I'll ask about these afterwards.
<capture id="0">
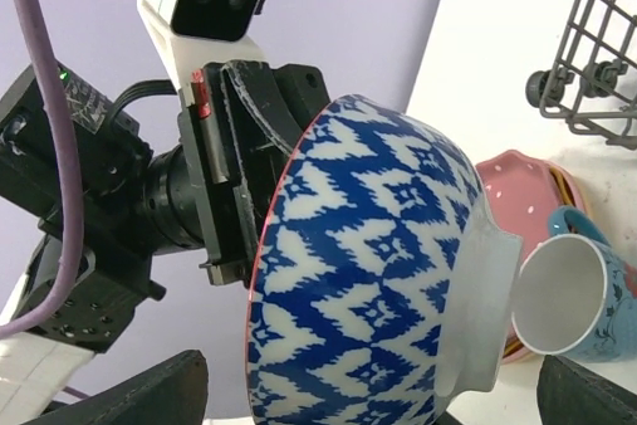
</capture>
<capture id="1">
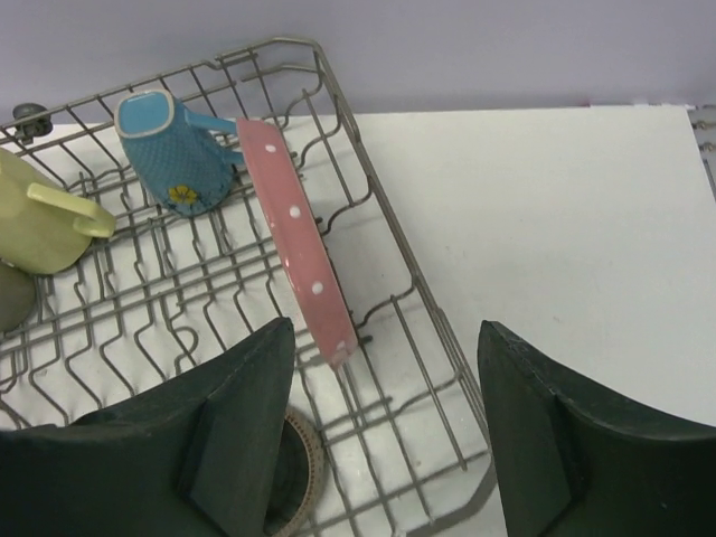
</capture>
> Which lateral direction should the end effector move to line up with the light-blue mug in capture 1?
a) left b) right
a) left
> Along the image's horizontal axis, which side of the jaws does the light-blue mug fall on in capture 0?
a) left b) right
b) right
